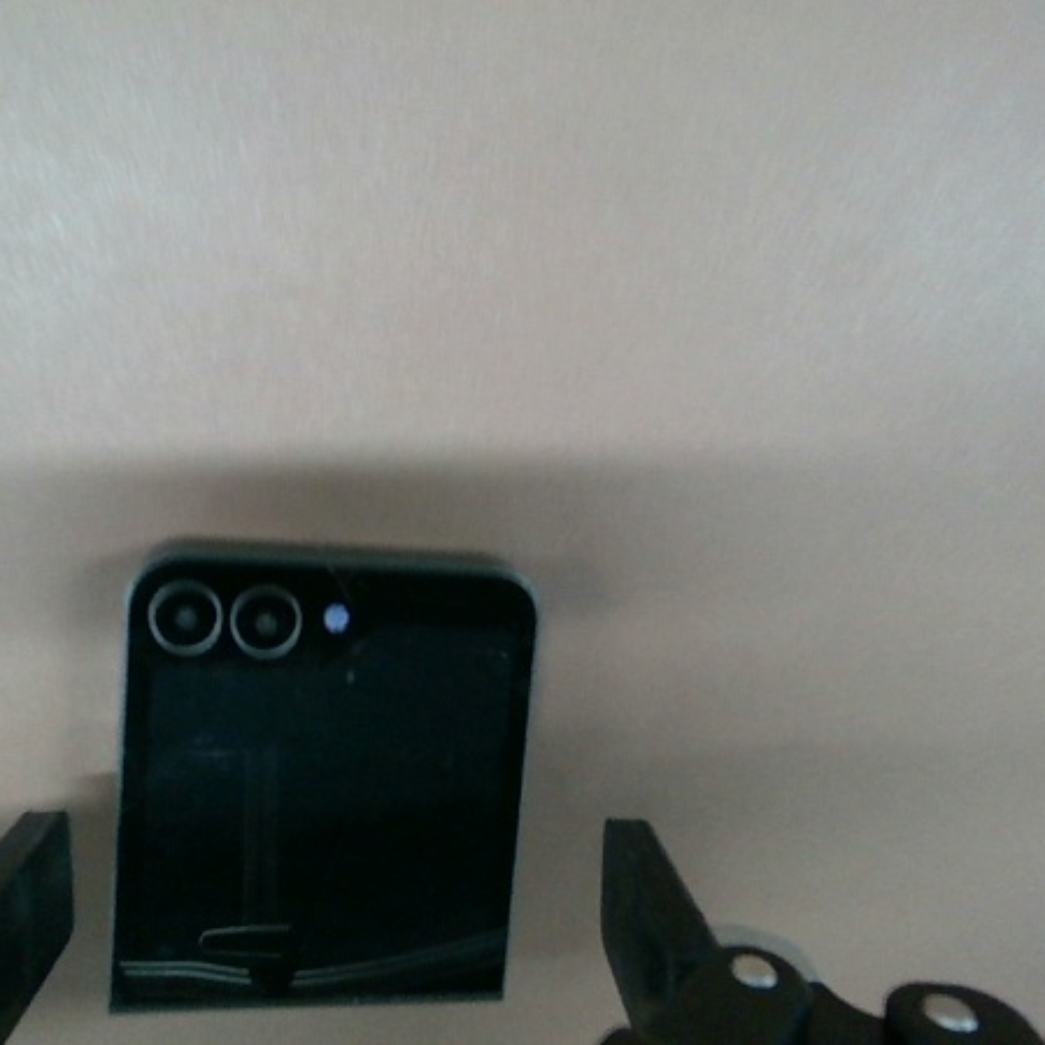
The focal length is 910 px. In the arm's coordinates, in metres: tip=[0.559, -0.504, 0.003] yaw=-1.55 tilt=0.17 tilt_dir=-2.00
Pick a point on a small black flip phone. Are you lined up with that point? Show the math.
Small black flip phone: pixel (324, 792)
Spot straight below the gripper: (339, 837)
Offset right in the picture ≈ -0.002 m
Offset up in the picture ≈ 0.009 m
Picture right, in the arm's axes = (cos(yaw), sin(yaw)) = (cos(-1.55), sin(-1.55)) = (0.021, -1.000)
Picture up, in the arm's axes = (-sin(yaw), cos(yaw)) = (1.000, 0.021)
Move = offset right × picture right + offset up × picture up = -0.002 × (0.021, -1.000) + 0.009 × (1.000, 0.021) = (0.009, 0.002) m
New position = tip + move = (0.559, -0.504) + (0.009, 0.002) = (0.568, -0.502) m
Distance to move = √(0.009² + 0.002²) = 0.009 m
Lined up (within 0.02 m)? 0.009 < 0.02, so yes
